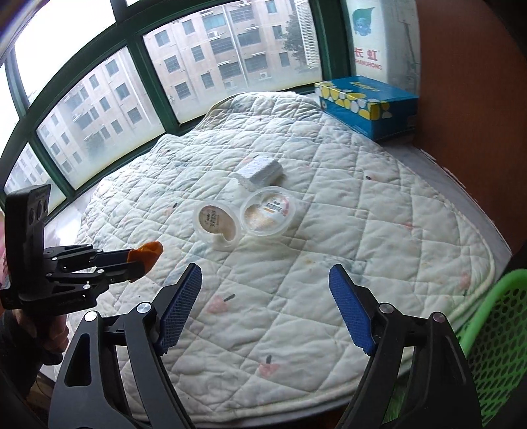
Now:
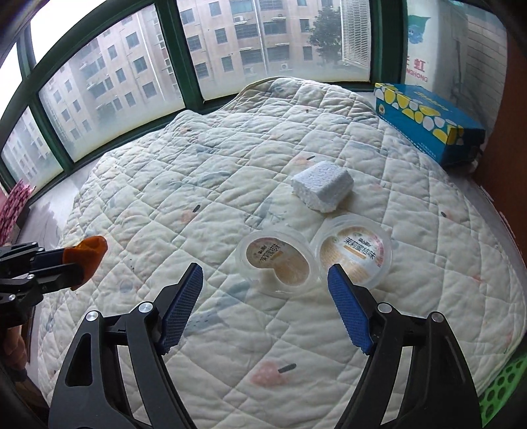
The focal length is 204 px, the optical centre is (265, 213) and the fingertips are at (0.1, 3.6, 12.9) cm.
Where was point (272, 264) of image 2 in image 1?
[219, 229]
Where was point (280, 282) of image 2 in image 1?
[225, 241]
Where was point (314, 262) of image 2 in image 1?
[237, 218]
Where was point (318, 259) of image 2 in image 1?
[242, 217]
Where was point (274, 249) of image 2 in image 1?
[214, 214]
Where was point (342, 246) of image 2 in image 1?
[262, 209]
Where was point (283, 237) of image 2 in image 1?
[218, 205]
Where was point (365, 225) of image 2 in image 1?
[277, 191]
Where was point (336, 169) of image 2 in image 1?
[266, 160]
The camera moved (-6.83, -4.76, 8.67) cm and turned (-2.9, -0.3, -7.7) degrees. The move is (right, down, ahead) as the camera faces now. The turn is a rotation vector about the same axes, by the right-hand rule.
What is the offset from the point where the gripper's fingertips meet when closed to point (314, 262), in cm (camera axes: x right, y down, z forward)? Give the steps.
In image 1: (237, 218)
Lens distortion: small
With the camera's turn undone = (237, 218) rotated by (2.9, 0.3, 7.7) degrees = (238, 204)
Parallax in x = 238 - 314 = -76 px
Pixels from centre = 238 - 265 = -27 px
Depth = (focal length * move right - pixels from centre * move ahead) / parallax = (204 * (-6.83) - (-27) * 8.67) / (-76) = (-1393.32 - (-234.09)) / (-76) = -1159.23 / (-76) = 15.3 cm
Right of the camera: about 3.8 cm
Down from the camera: about 3.9 cm
From the fingertips = (right, down, depth) - fingertips = (3.8, 3.9, 15.3) - (0.1, 3.6, 12.9) = (3.7, 0.3, 2.4) cm
Is that point where the fingertips would close? no
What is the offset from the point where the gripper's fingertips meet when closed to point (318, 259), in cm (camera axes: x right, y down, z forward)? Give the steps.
In image 1: (242, 217)
Lens distortion: small
With the camera's turn undone = (242, 217) rotated by (2.9, 0.3, 7.7) degrees = (243, 204)
Parallax in x = 243 - 318 = -75 px
Pixels from centre = 243 - 265 = -22 px
Depth = (focal length * move right - pixels from centre * move ahead) / parallax = (204 * (-6.83) - (-22) * 8.67) / (-75) = (-1393.32 - (-190.74)) / (-75) = -1202.58 / (-75) = 16.0 cm
Right of the camera: about 4.4 cm
Down from the camera: about 3.8 cm
From the fingertips = (right, down, depth) - fingertips = (4.4, 3.8, 16.0) - (0.1, 3.6, 12.9) = (4.3, 0.2, 3.1) cm
Is that point where the fingertips would close? no
